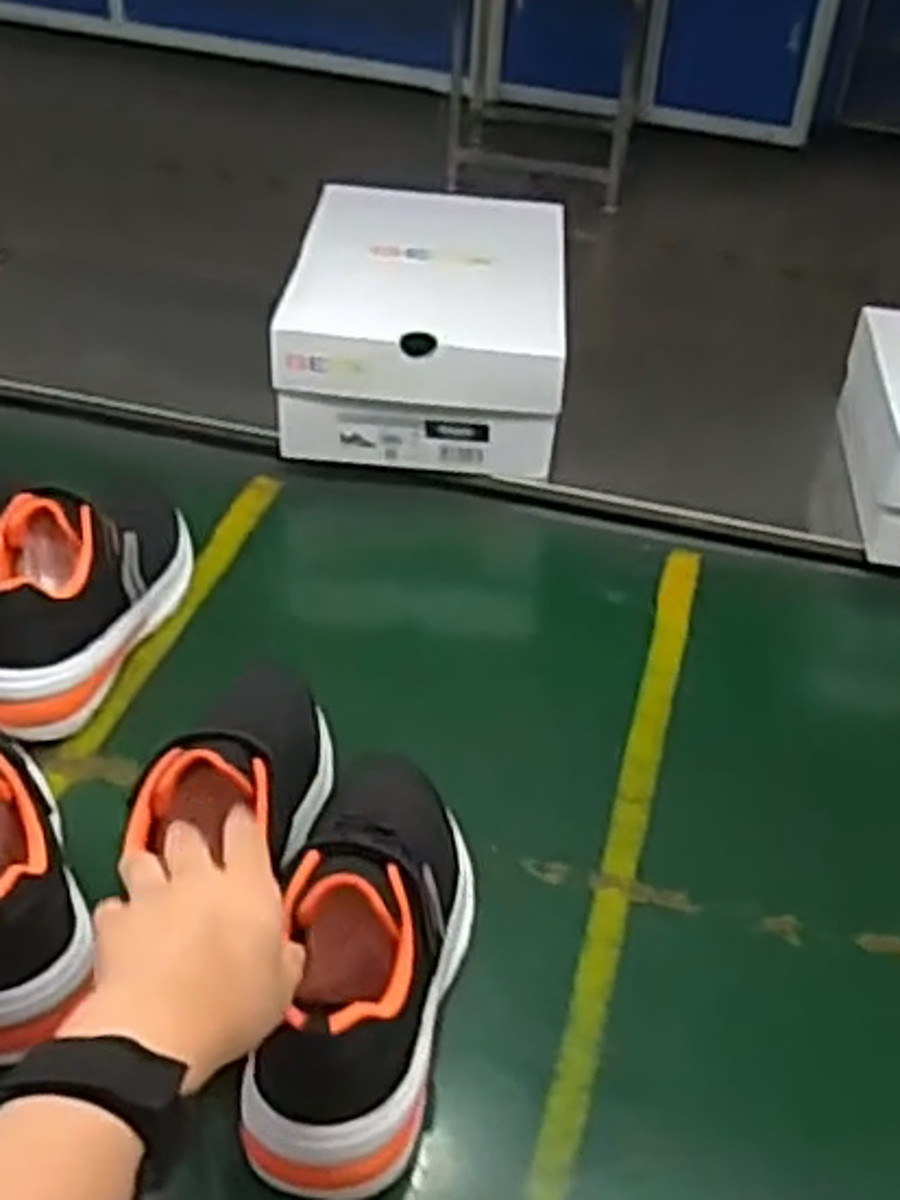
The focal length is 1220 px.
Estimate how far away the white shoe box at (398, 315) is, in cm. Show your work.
Endpoints: (417, 191), (417, 471)
Real size ≈ 24.5 cm
Size in pixels = 471 - 191 = 280 px
Depth = focal length × real size / size in pixels = 1220 × 24.5 / 280 = 106.8 cm
